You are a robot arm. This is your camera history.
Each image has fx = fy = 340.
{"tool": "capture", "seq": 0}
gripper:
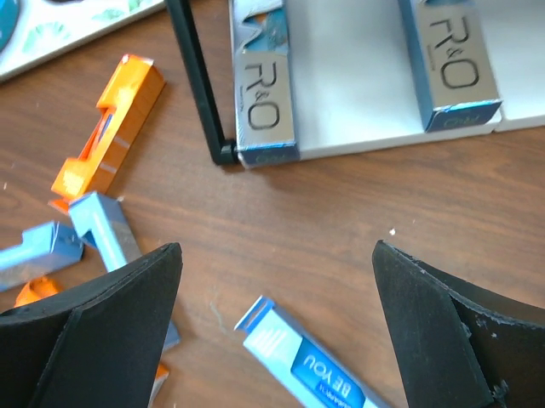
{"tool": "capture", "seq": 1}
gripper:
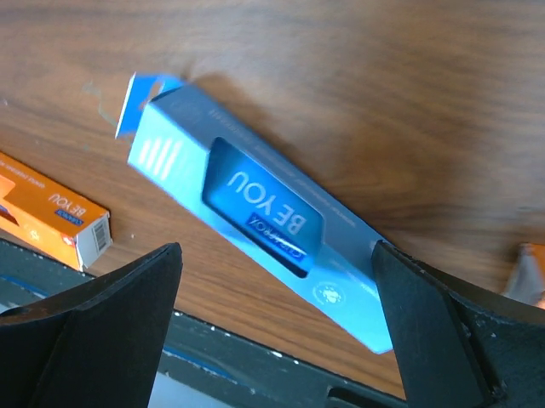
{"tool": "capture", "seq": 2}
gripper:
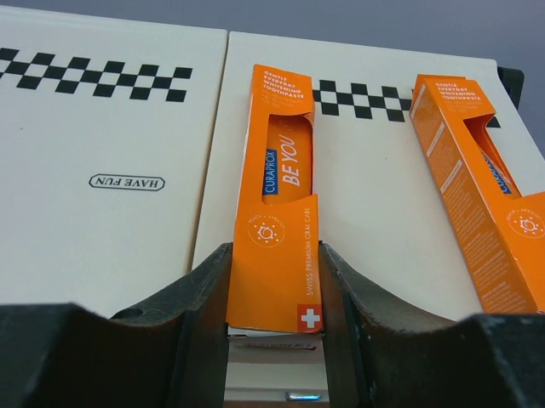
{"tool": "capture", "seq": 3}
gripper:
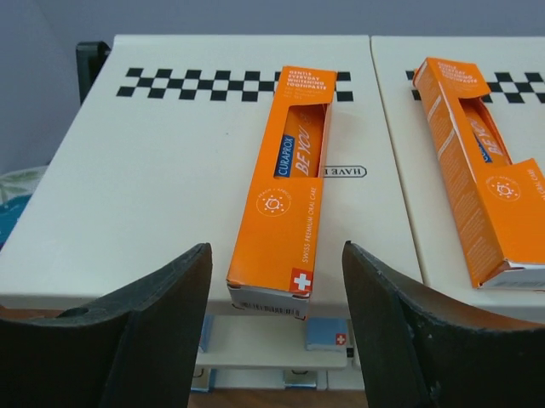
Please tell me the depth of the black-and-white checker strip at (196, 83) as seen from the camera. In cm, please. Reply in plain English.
The camera is separated from the black-and-white checker strip at (196, 83) by 26.7 cm.
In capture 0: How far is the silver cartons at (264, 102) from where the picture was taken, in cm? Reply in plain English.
Seen from the camera, the silver cartons at (264, 102) lie at a depth of 26.9 cm.
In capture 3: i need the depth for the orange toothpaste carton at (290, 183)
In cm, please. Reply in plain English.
The camera's distance to the orange toothpaste carton at (290, 183) comes out to 16.4 cm.
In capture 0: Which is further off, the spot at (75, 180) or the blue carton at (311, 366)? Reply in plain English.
Depth comparison of the spot at (75, 180) and the blue carton at (311, 366): the farther is the spot at (75, 180).
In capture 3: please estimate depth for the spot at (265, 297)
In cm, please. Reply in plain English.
The z-distance from the camera to the spot at (265, 297) is 13.9 cm.
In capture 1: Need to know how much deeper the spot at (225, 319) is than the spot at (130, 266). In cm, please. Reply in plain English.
How much farther the spot at (225, 319) is than the spot at (130, 266) from the camera: 14.9 cm.
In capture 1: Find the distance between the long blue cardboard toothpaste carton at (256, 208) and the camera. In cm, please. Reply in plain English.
The distance between the lens and the long blue cardboard toothpaste carton at (256, 208) is 15.1 cm.
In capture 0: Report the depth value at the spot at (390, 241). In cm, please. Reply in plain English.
The camera sees the spot at (390, 241) at a depth of 29.6 cm.
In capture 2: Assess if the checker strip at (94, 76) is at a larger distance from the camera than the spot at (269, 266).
Yes.
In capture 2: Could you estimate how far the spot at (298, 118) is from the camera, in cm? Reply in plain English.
Relative to the camera, the spot at (298, 118) sits at a depth of 19.8 cm.
